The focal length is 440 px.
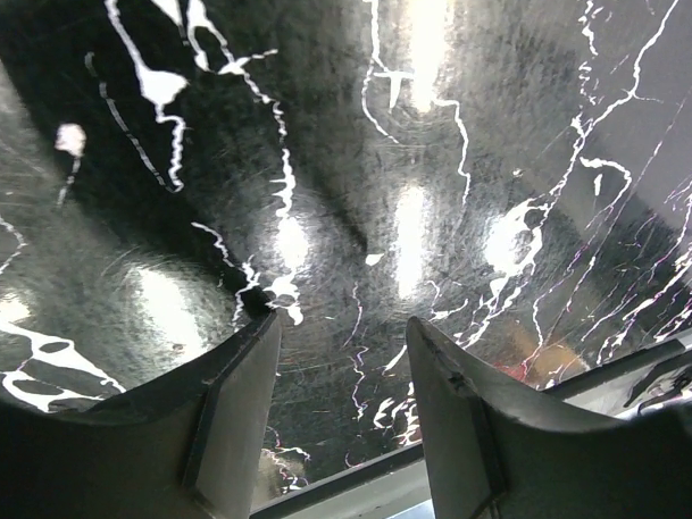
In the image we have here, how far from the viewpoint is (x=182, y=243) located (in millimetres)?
114

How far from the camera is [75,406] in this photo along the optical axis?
0.469 feet

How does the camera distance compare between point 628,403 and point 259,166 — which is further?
point 628,403

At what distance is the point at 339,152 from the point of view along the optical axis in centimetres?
11.3

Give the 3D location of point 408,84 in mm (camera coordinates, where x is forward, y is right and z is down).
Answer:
(106, 15, -42)

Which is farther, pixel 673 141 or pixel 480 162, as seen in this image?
pixel 673 141

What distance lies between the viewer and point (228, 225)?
11.6cm

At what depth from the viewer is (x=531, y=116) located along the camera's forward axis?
0.128 meters

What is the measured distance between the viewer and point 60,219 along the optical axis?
98 millimetres

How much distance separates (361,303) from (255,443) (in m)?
0.063

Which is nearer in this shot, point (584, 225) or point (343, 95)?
point (343, 95)

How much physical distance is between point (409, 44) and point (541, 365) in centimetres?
24.4

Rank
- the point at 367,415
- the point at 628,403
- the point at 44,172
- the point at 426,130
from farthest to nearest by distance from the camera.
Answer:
the point at 628,403, the point at 367,415, the point at 426,130, the point at 44,172

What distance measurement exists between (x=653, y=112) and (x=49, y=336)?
199mm

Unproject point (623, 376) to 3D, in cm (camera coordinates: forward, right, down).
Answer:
(37.5, 23.8, 10.0)

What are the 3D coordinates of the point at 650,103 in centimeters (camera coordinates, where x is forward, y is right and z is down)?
(14.4, 9.9, -5.1)

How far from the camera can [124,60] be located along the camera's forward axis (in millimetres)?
81

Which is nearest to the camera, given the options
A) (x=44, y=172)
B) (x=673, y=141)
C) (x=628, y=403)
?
(x=44, y=172)

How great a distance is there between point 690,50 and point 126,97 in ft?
0.515

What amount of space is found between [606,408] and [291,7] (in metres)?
0.469

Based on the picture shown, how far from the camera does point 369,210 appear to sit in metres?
0.131

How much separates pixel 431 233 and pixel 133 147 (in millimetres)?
93

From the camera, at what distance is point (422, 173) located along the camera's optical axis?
128 mm
